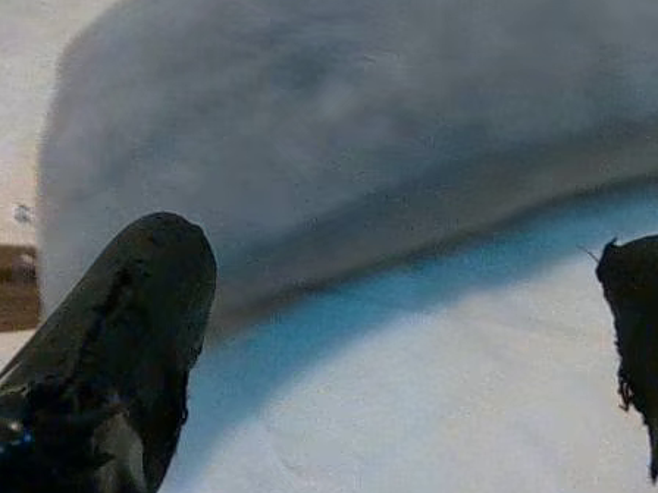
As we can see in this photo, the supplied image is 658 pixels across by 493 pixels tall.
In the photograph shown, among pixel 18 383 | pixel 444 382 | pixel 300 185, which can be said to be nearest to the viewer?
pixel 18 383

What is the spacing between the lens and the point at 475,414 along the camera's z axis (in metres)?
0.27

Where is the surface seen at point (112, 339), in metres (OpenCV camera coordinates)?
(-0.024, 0.010, 0.069)

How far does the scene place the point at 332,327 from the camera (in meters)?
0.31

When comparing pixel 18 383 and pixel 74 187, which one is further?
pixel 74 187

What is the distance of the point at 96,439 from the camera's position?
0.06 m

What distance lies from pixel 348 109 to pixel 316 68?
0.070ft

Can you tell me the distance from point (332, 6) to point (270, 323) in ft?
0.53

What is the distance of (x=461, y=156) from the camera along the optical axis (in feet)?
0.76

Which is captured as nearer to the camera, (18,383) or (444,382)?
(18,383)

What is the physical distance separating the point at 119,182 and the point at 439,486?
0.577 feet

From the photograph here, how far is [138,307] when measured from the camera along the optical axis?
7.4 centimetres

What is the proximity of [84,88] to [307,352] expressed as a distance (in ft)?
0.52

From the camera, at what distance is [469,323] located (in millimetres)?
302

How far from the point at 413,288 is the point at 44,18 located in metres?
0.63

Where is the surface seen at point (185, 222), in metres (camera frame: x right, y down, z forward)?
(-0.023, -0.004, 0.100)

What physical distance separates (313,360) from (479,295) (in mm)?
92

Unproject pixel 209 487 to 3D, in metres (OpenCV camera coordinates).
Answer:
(-0.052, 0.105, 0.274)

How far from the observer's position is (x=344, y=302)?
0.32 metres

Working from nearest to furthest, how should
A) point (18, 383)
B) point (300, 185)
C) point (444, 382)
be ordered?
1. point (18, 383)
2. point (300, 185)
3. point (444, 382)

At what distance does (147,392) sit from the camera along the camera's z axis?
0.07m

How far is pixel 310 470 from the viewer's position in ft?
0.88

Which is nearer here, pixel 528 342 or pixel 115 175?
pixel 115 175
